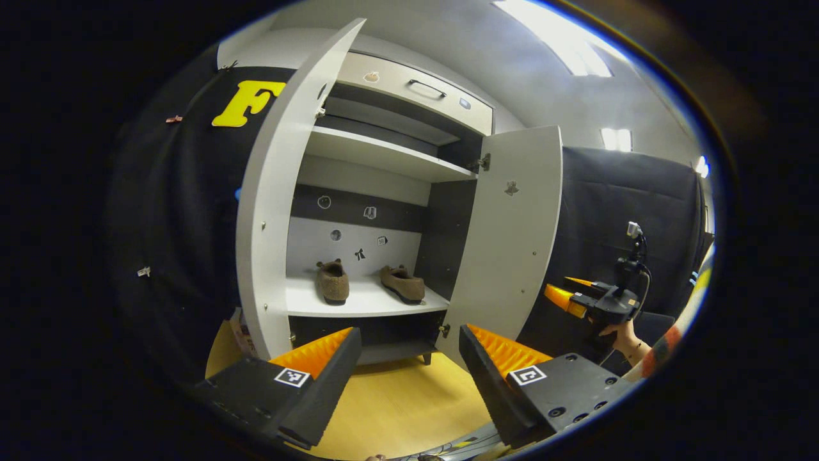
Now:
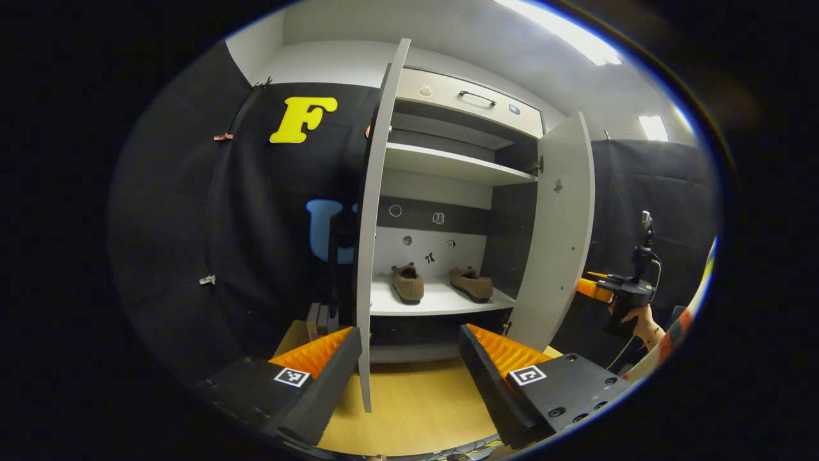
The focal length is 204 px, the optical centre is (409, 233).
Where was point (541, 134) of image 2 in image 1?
[490, 132]
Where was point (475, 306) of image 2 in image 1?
[406, 308]
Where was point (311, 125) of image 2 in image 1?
[254, 109]
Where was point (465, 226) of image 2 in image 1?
[399, 222]
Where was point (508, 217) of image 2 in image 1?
[444, 215]
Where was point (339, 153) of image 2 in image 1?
hidden
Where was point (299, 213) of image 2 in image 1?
[230, 202]
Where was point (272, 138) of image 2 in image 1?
[215, 121]
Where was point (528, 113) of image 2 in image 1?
[479, 109]
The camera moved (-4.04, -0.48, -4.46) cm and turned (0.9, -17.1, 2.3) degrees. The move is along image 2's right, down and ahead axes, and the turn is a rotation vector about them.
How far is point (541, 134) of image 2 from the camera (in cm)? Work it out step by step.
In image 1: (490, 132)
Lens distortion: too large to triangulate
Estimated depth ≈ 50.0 cm
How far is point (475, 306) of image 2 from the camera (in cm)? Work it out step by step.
In image 1: (406, 308)
Lens distortion: too large to triangulate
Estimated depth ≈ 57.1 cm
